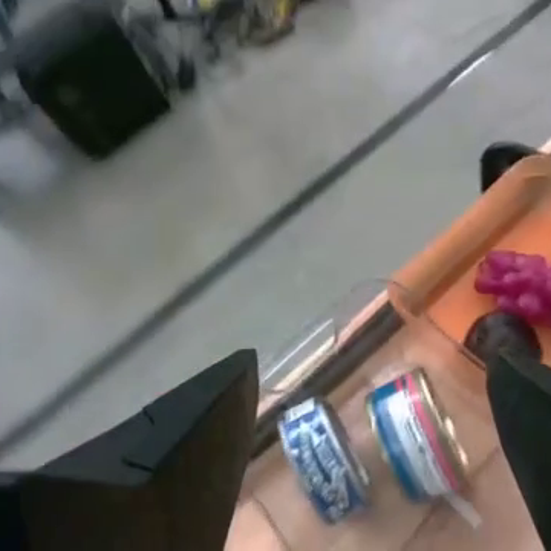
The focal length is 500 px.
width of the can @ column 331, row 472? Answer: 3.6 centimeters.
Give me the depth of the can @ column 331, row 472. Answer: 30.7 centimeters.
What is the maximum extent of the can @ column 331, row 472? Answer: 7.7 centimeters.
